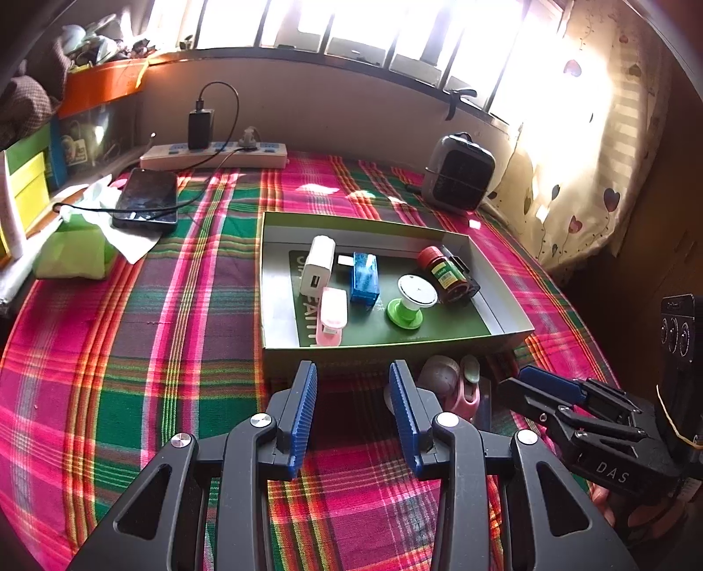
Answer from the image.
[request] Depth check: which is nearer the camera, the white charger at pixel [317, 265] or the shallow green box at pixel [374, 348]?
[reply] the shallow green box
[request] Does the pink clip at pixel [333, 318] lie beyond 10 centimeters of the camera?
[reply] yes
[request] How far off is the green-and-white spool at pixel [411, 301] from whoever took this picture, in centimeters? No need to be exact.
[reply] 20 centimeters
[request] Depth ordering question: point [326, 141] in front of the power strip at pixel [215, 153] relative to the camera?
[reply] no
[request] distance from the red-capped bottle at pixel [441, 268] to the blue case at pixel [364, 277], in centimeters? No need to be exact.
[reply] 8 centimeters
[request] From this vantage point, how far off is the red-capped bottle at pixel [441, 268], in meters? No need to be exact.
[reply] 0.25 meters
